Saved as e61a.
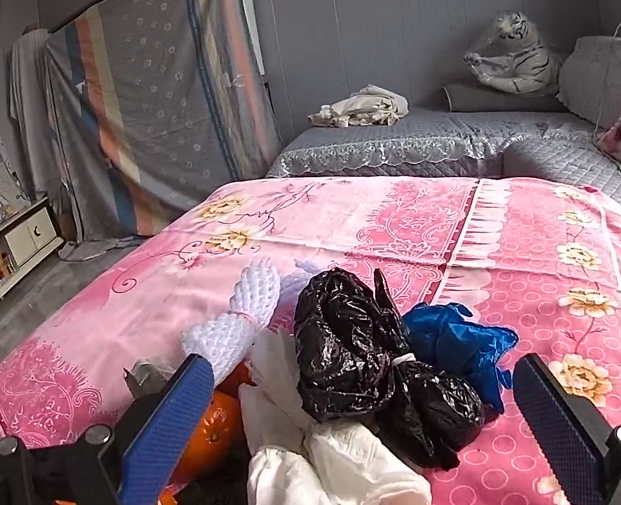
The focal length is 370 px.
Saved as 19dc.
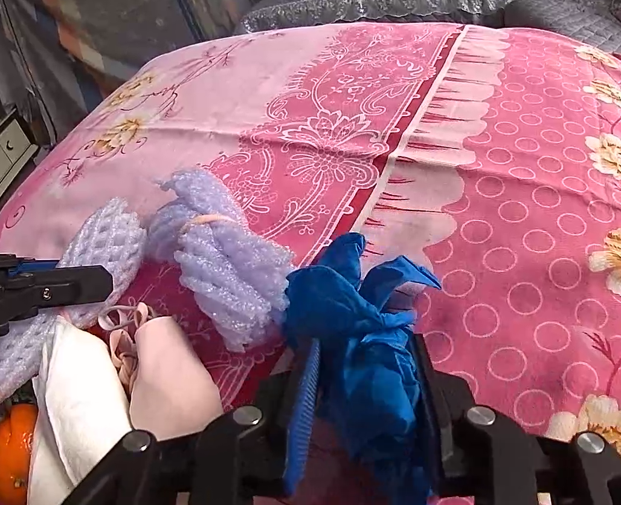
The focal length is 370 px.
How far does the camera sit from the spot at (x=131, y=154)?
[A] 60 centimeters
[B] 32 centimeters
[B] 32 centimeters
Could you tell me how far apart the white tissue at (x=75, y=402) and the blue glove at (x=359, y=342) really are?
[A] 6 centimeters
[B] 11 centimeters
[B] 11 centimeters
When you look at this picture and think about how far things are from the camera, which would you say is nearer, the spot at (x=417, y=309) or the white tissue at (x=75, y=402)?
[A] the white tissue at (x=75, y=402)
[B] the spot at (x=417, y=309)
[A] the white tissue at (x=75, y=402)
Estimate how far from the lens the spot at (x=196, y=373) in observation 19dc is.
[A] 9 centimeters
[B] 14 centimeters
[B] 14 centimeters
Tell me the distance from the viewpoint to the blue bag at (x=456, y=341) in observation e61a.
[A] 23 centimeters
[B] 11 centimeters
[A] 23 centimeters
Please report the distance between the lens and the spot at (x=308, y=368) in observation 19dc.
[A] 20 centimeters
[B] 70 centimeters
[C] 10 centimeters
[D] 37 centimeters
[C] 10 centimeters
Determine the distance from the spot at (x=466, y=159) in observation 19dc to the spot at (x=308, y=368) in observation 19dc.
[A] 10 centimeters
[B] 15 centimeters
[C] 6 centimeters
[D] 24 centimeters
[B] 15 centimeters
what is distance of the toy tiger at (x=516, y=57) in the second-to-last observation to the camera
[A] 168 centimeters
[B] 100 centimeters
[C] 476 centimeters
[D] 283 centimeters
[A] 168 centimeters
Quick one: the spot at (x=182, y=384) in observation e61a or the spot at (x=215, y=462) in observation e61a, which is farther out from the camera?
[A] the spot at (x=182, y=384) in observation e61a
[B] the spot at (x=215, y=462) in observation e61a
[B] the spot at (x=215, y=462) in observation e61a
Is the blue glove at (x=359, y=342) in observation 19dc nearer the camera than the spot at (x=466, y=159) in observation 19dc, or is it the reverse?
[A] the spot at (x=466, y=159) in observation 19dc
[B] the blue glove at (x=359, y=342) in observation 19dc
[B] the blue glove at (x=359, y=342) in observation 19dc
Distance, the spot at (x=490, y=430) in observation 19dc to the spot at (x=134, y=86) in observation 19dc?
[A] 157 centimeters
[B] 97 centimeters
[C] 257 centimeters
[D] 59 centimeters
[D] 59 centimeters
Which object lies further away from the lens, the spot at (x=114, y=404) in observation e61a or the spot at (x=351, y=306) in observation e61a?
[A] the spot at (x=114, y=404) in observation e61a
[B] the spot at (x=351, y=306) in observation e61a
[A] the spot at (x=114, y=404) in observation e61a
